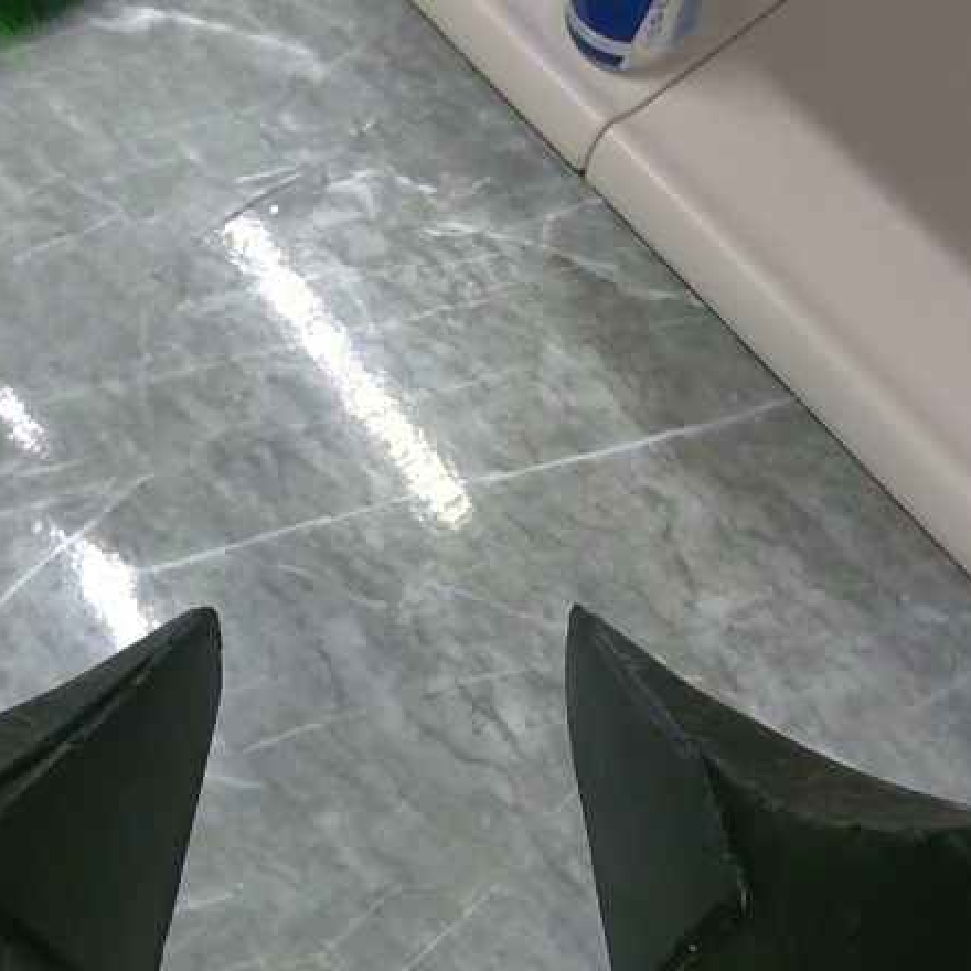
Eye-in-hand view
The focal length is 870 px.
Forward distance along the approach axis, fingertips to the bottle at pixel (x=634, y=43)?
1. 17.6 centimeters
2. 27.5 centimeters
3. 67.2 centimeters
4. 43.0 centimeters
2.
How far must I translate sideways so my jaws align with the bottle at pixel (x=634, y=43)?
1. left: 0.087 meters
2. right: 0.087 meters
2.
